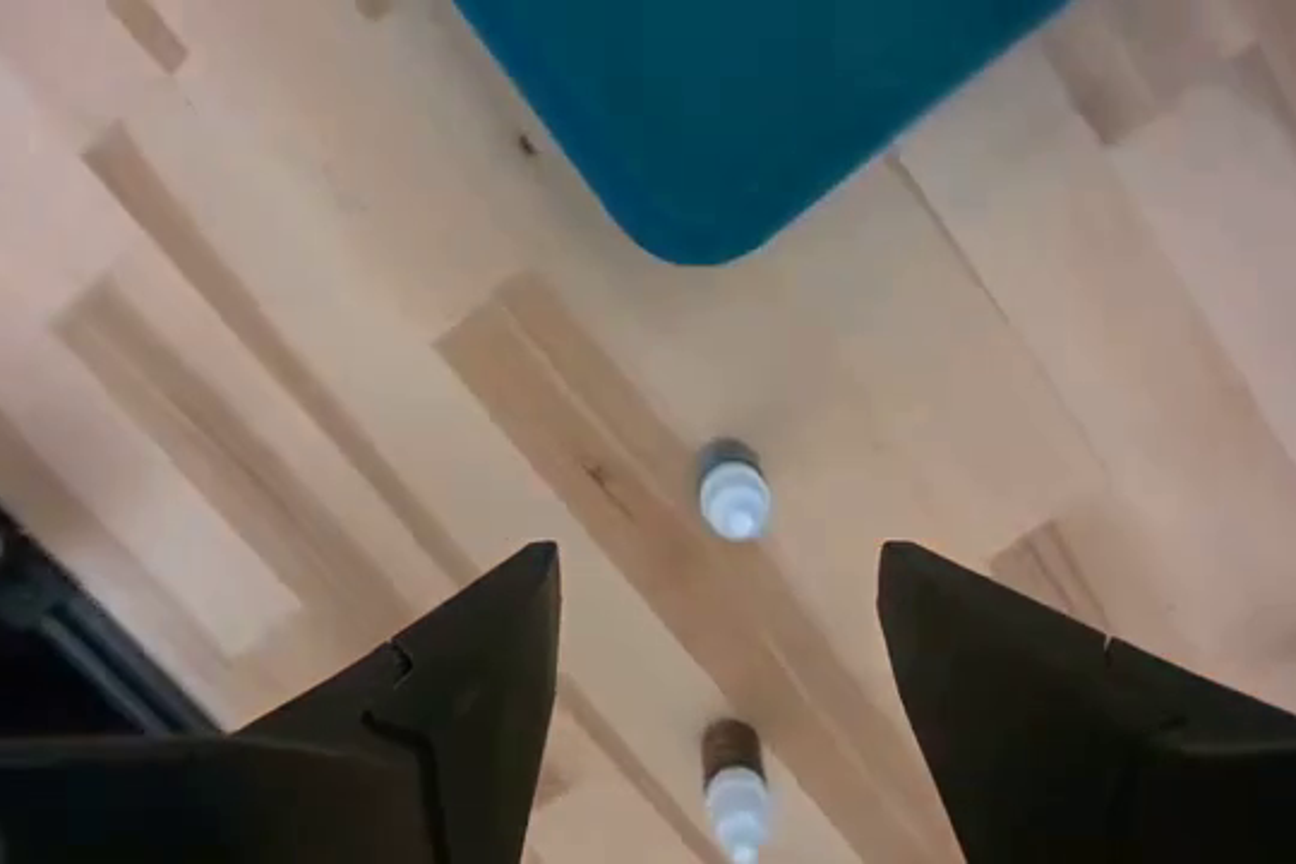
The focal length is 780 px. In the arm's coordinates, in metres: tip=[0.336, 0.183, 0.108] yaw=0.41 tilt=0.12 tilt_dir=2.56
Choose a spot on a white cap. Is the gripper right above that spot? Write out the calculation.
White cap: pixel (735, 493)
Going straight down, the gripper lands at: (710, 392)
Error right in the image ≈ 0.007 m
Error up in the image ≈ -0.017 m
Image right, in the arm's axes = (cos(yaw), sin(yaw)) = (cos(0.41), sin(0.41)) = (0.917, 0.399)
Image up, in the arm's axes = (-sin(yaw), cos(yaw)) = (-0.399, 0.917)
Move = error right × image right + error up × image up = 0.007 × (0.917, 0.399) + (-0.017) × (-0.399, 0.917) = (0.013, -0.013) m
New position = tip + move = (0.336, 0.183) + (0.013, -0.013) = (0.349, 0.170) m
Distance to move = √(0.013² + (-0.013)²) = 0.018 m
Lined up (within 0.02 m)? 0.018 < 0.02, so yes
